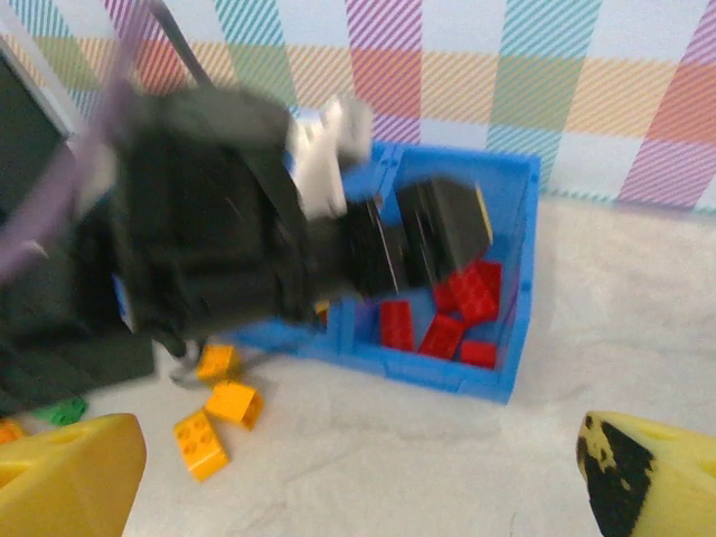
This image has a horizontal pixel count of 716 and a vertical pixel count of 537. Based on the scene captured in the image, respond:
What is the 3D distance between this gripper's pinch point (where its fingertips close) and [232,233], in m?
0.12

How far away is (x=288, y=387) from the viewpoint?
443 millimetres

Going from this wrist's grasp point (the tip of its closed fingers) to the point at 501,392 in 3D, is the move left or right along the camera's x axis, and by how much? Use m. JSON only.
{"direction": "right", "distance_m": 0.120}

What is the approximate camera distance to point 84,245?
0.641 feet

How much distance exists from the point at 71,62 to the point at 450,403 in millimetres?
756

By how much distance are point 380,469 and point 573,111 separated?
445 millimetres

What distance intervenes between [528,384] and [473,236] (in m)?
0.23

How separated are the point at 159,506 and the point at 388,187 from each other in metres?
0.36

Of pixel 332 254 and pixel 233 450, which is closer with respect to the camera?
pixel 332 254

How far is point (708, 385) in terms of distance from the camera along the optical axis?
1.311ft

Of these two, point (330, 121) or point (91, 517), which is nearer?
point (91, 517)

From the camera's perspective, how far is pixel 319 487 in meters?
0.38

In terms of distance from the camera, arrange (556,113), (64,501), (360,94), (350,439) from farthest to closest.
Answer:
(360,94), (556,113), (350,439), (64,501)

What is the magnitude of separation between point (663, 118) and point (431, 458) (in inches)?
17.44

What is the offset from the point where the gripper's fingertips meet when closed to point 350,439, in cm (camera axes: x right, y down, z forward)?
(-0.3, 12.1, 31.2)

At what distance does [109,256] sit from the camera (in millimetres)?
205

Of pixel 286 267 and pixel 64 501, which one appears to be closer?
pixel 64 501

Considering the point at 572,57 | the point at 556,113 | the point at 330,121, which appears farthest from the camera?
the point at 556,113

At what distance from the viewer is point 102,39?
63.7cm

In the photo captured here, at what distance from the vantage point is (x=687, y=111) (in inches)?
18.48

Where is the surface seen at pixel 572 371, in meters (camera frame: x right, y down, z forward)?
(0.212, 0.098, 0.422)

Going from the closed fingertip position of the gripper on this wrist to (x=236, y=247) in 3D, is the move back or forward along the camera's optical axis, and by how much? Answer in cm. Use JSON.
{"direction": "forward", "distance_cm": 9.6}

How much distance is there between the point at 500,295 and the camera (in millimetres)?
448

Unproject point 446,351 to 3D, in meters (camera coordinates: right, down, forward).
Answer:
(0.090, 0.078, 0.419)

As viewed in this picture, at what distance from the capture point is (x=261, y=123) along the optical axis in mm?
171

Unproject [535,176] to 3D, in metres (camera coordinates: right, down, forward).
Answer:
(0.181, -0.093, 0.433)

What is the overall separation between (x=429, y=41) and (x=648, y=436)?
512 mm
